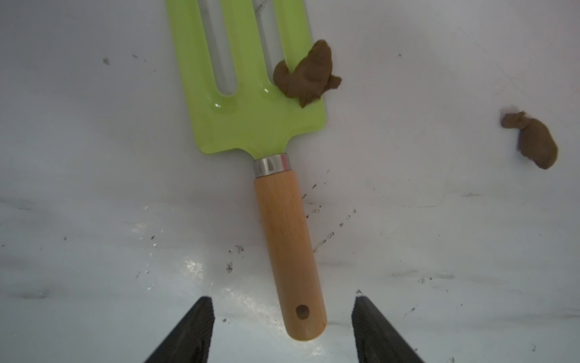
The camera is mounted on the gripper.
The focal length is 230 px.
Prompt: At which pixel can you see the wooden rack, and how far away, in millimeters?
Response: No wooden rack in view, so I can't say.

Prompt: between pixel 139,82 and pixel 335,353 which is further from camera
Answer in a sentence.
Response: Pixel 335,353 is more distant.

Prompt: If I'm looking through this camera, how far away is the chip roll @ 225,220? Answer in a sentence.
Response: There isn't a chip roll in this view.

